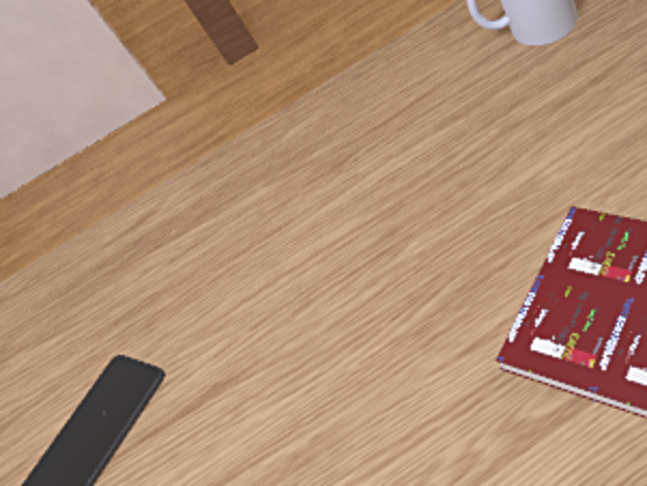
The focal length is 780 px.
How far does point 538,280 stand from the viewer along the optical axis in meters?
0.624

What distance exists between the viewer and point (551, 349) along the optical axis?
58.3 cm

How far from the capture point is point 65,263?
942mm

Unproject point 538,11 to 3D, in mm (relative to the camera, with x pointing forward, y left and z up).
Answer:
(785, -226, 243)

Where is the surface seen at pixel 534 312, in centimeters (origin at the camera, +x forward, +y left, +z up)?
(60.9, -16.7, -5.6)

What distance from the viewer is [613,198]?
2.149 feet

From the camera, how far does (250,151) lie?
925 millimetres

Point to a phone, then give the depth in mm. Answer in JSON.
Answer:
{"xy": [89, 439], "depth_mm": 750}

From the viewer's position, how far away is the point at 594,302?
0.589 meters

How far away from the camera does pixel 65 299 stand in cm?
90.1

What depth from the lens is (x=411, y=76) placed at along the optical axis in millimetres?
883

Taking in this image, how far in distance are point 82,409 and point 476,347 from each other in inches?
14.55
